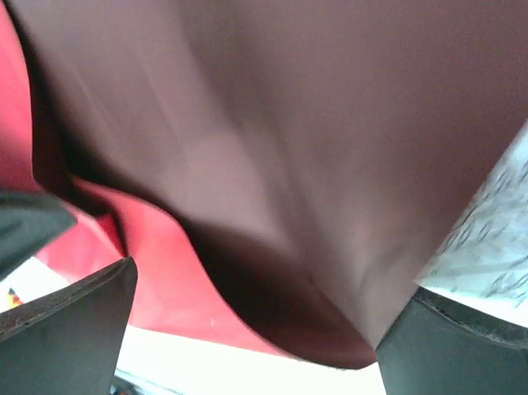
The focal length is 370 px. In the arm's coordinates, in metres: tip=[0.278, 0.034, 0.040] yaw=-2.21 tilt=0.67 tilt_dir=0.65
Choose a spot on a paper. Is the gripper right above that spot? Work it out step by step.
Paper: at (488, 264)
Spot straight below the gripper: (284, 231)
Gap right in the image ~ 0.076 m
Gap up in the image ~ 0.024 m (measured in the arm's xy plane; from this camera angle, the point appears below the landing spot)
Image right, in the arm's axes = (cos(yaw), sin(yaw)) = (cos(-2.21), sin(-2.21)) = (-0.597, -0.803)
Image up, in the arm's axes = (-sin(yaw), cos(yaw)) = (0.803, -0.597)
Move = gap right * image right + gap up * image up = 0.076 * (-0.597, -0.803) + 0.024 * (0.803, -0.597) = (-0.026, -0.075) m
Target = tip + move = (0.278, 0.034) + (-0.026, -0.075) = (0.252, -0.041) m
Length of the move = sqrt((-0.026)**2 + (-0.075)**2) = 0.079 m
Lined up (within 0.02 m)? 0.079 >= 0.02, so no
